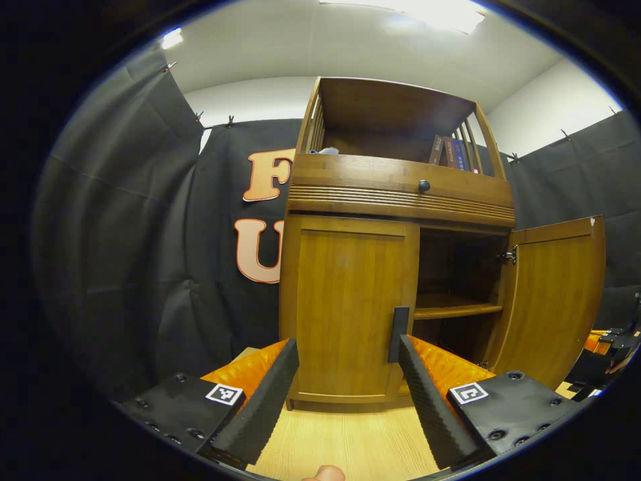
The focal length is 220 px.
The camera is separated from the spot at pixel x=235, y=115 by 117.8 cm.
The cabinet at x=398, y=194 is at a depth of 40.3 cm.
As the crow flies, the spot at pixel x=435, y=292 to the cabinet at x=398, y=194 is 48.1 cm.
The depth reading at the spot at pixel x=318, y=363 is 39.4 cm.
